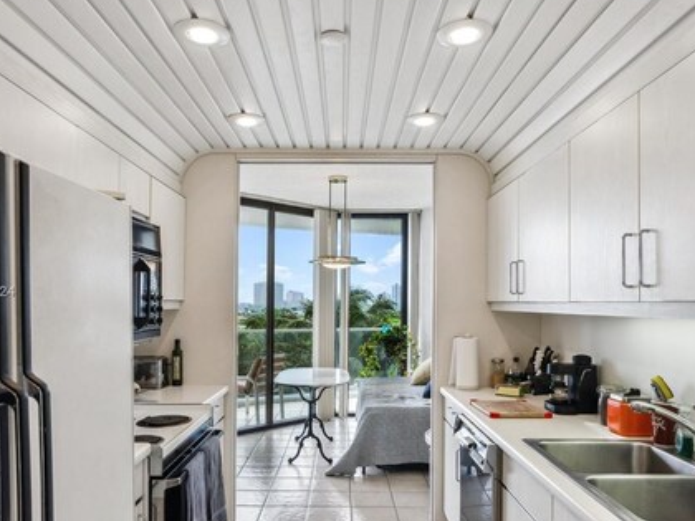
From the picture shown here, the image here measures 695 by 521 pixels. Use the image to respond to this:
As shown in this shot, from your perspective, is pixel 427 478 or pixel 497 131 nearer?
pixel 497 131

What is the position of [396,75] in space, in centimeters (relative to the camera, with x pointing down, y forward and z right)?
(-76, 234, 20)

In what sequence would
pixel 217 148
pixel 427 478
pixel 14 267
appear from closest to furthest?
pixel 14 267 < pixel 217 148 < pixel 427 478

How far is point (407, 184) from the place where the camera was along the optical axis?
5.29 metres

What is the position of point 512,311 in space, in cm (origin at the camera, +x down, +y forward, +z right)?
(32, 340, 101)

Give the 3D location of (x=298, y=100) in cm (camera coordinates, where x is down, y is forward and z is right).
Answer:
(-75, 263, -23)

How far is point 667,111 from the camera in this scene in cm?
171

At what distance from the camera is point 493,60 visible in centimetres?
219

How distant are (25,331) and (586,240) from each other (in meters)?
2.01

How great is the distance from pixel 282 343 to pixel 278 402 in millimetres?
694

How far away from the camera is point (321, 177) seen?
5077 mm

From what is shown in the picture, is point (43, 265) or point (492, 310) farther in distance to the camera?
point (492, 310)

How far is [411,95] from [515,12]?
79cm

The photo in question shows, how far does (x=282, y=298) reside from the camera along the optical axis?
629 cm

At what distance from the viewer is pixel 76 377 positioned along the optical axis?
122 cm

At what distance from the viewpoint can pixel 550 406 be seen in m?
2.72

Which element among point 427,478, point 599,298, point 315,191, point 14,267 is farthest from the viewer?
point 315,191

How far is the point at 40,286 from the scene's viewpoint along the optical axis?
107 cm

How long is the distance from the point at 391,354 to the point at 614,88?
500 cm

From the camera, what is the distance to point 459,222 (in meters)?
3.61

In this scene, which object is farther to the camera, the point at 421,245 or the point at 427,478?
the point at 421,245

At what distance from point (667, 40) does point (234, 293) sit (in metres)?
2.64

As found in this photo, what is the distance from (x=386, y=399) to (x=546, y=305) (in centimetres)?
249
